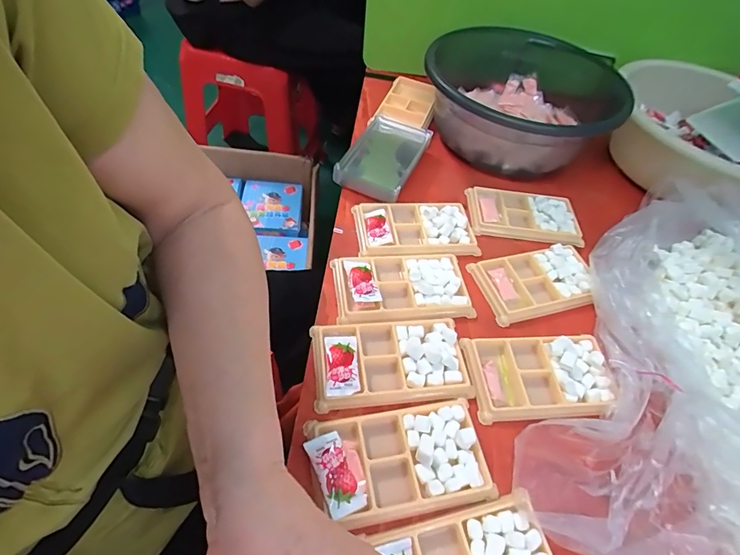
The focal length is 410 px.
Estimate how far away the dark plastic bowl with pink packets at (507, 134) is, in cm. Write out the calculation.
Endpoints: (434, 101), (634, 101)
Real size ≈ 28.5 cm
Size in pixels = 634 - 434 = 200 px
Distance = focal length · real size / size in pixels = 410 · 28.5 / 200 = 58.4 cm
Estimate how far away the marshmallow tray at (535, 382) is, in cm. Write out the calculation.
Endpoints: (471, 382), (607, 370)
Real size ≈ 12.4 cm
Size in pixels = √((607 - 471)² + (382 - 370)²) = 137 px
Distance = focal length · real size / size in pixels = 410 · 12.4 / 137 = 37.1 cm
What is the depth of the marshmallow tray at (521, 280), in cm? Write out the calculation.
Endpoints: (480, 290), (587, 266)
Real size ≈ 11.9 cm
Size in pixels = √((587 - 480)² + (290 - 266)²) = 110 px
Distance = focal length · real size / size in pixels = 410 · 11.9 / 110 = 44.4 cm
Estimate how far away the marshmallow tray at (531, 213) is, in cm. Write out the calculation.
Endpoints: (467, 209), (578, 223)
Real size ≈ 13.8 cm
Size in pixels = √((578 - 467)² + (223 - 209)²) = 112 px
Distance = focal length · real size / size in pixels = 410 · 13.8 / 112 = 50.5 cm
